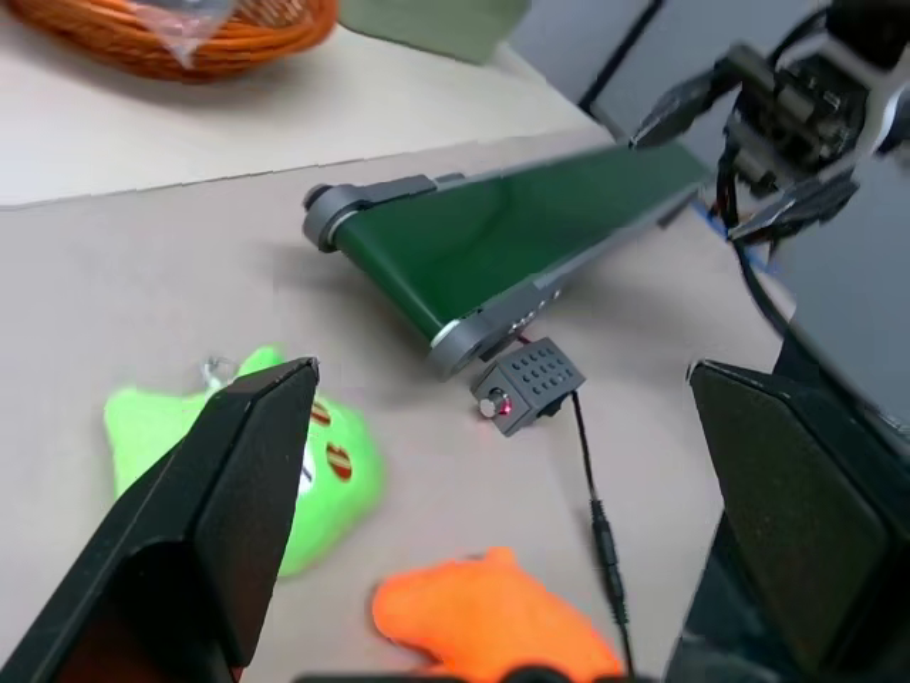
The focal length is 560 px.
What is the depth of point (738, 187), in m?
0.320
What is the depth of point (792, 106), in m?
0.271
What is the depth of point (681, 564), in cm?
34.1
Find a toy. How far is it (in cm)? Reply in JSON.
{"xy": [481, 615], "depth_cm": 21.9}
